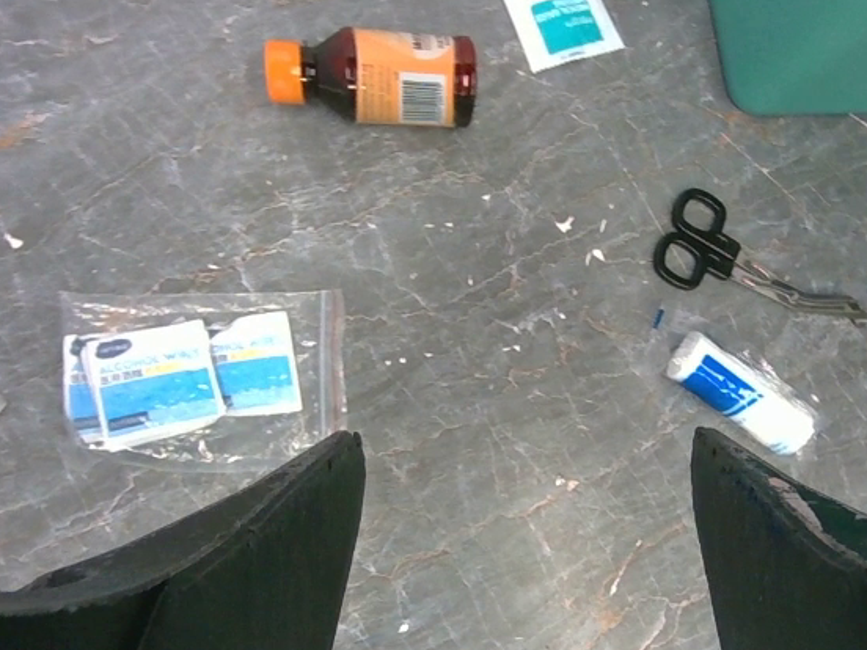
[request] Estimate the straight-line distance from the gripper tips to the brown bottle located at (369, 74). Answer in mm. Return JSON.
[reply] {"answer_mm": 242}
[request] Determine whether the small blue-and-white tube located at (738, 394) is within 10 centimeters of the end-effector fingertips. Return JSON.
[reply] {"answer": false}
